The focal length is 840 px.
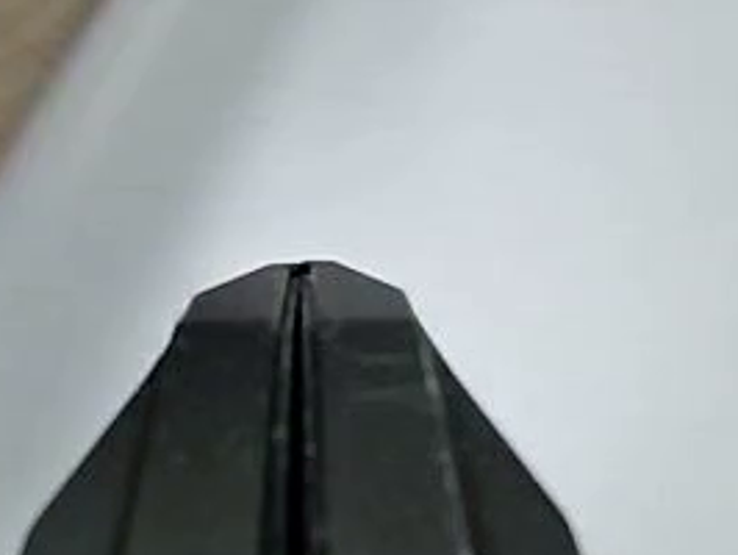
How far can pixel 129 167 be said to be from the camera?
0.133 m

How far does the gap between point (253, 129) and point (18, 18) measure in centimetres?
4.8

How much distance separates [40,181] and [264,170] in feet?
0.128

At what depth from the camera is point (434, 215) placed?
11.9 centimetres

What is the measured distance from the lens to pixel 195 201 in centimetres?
12.7

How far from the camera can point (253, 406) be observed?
6.7 centimetres

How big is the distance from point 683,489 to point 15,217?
0.103 m

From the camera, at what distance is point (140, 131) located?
0.136 meters

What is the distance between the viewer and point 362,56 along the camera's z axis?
0.136 metres

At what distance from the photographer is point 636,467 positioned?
99mm

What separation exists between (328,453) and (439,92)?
3.11 inches

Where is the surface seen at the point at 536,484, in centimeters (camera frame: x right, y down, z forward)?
(1.2, 1.5, 6.6)

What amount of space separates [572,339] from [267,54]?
7.0 cm

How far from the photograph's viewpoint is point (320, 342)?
7.4 cm

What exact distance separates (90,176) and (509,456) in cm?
9.2

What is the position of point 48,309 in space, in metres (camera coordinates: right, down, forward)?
(-0.048, 0.005, 0.122)

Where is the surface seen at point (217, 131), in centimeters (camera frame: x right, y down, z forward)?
(-2.5, -2.4, 13.3)

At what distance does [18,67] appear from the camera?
140mm
